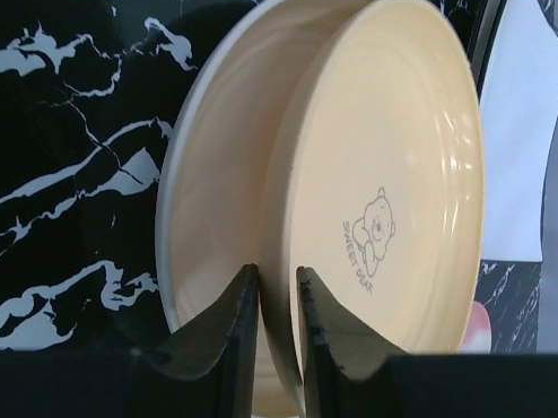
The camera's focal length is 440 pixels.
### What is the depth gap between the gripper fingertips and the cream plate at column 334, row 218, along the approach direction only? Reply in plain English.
Counting only the direction the gripper points, the cream plate at column 334, row 218 is ahead of the jaw tips by 4.9 cm.

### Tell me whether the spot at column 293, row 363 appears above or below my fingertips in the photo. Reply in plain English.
The spot at column 293, row 363 appears below the fingertips in the photo.

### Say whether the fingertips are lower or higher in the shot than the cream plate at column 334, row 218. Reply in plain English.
In the shot, the fingertips appear lower than the cream plate at column 334, row 218.

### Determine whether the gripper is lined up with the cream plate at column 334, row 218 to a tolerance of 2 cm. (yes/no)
no

